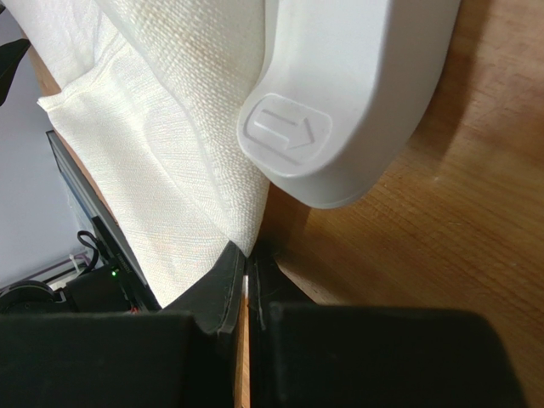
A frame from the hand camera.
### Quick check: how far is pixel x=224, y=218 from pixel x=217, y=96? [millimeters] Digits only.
45

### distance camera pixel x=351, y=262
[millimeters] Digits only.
108

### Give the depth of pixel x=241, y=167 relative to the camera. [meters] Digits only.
0.12

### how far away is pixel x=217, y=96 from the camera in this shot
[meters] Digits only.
0.11

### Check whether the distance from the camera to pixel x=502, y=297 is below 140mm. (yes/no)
Yes

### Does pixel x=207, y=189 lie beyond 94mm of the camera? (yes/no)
Yes

